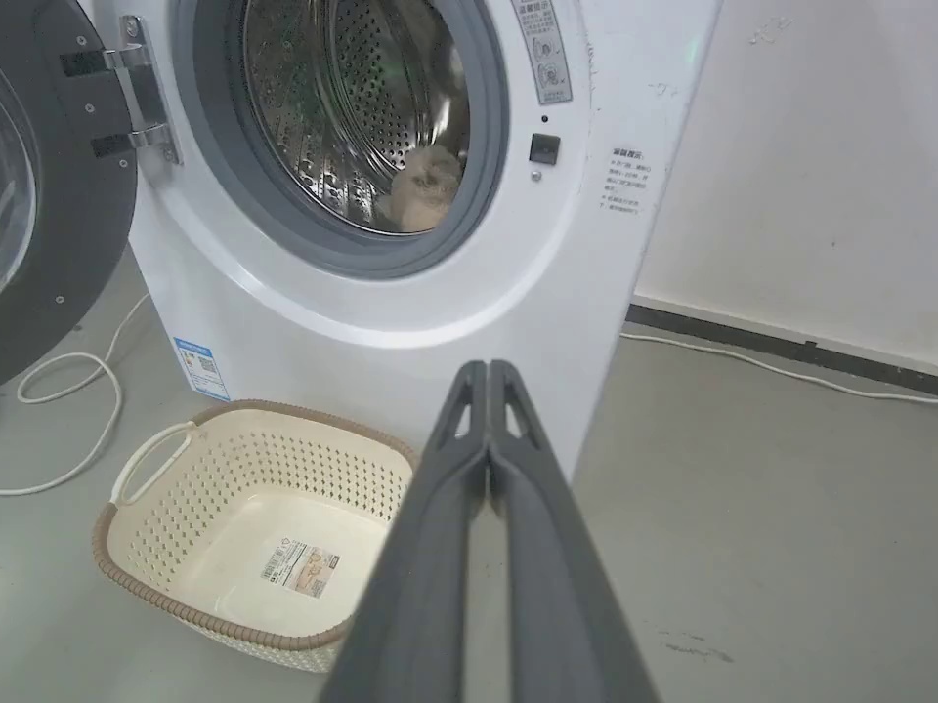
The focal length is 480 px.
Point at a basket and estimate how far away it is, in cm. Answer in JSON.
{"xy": [241, 543], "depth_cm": 60.3}
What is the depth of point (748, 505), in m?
0.698
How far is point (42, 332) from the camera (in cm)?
46.8
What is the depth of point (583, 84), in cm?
34.0
